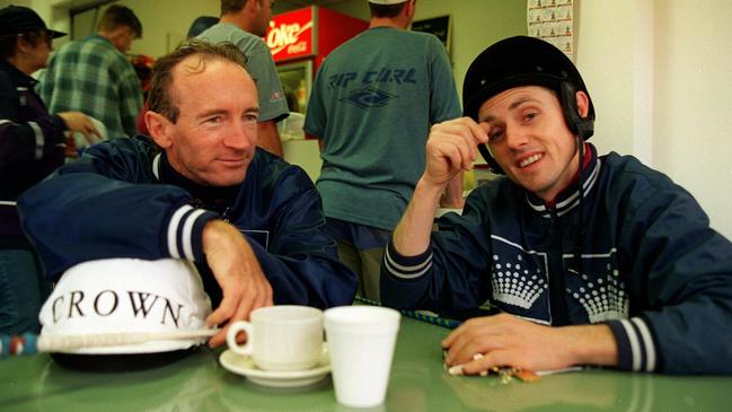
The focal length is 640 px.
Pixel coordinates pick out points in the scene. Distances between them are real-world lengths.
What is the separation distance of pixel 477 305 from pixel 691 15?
3.27ft

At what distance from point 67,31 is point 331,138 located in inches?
172

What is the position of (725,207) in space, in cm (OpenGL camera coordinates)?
(94, 0, -168)

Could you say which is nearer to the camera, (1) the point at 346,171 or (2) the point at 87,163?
(2) the point at 87,163

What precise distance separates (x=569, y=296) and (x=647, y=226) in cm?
21

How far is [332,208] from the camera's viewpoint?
2191 millimetres

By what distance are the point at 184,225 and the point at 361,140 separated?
1317mm

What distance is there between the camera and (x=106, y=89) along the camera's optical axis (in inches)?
135

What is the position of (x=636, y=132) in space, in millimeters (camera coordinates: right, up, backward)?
(746, 202, -1774)

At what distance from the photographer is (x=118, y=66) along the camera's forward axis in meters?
3.54

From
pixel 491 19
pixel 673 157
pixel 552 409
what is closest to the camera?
pixel 552 409

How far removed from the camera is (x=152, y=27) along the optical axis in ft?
20.2

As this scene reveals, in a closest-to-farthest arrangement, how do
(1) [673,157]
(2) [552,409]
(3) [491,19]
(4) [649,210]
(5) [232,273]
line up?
(2) [552,409], (5) [232,273], (4) [649,210], (1) [673,157], (3) [491,19]

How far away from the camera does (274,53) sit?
20.7 ft

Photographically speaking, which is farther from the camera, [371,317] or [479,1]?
[479,1]

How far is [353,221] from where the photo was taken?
2.14 metres

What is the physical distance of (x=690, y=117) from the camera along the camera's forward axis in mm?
1743

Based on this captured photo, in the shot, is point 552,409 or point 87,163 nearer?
point 552,409

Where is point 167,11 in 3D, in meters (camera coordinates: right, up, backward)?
(-1.91, 1.87, -6.19)

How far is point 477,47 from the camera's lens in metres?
5.93

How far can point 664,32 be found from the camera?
5.85ft

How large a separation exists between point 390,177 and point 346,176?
16 centimetres

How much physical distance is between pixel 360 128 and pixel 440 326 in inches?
47.3
